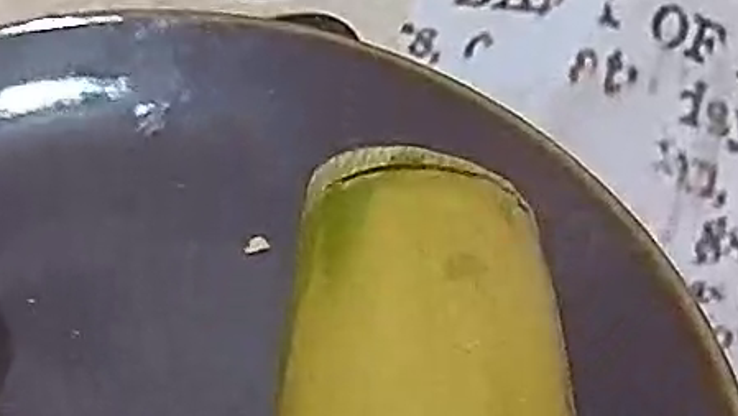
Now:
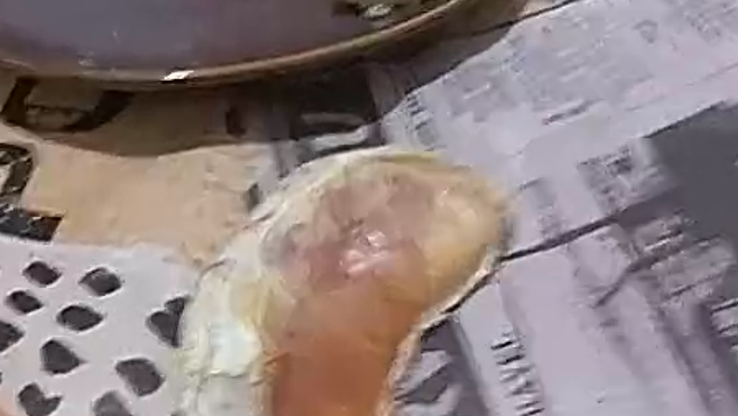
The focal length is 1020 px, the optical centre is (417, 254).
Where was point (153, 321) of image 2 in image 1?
out of view
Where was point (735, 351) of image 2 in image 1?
out of view
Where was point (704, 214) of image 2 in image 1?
out of view
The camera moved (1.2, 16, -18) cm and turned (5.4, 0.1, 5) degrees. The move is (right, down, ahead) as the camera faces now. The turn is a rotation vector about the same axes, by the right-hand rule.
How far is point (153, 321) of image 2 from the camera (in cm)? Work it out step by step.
In image 1: out of view, so can't triangulate
Depth by eye ≈ 21.9 cm
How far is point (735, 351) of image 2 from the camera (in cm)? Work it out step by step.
In image 1: out of view, so can't triangulate
Depth by eye ≈ 20.3 cm
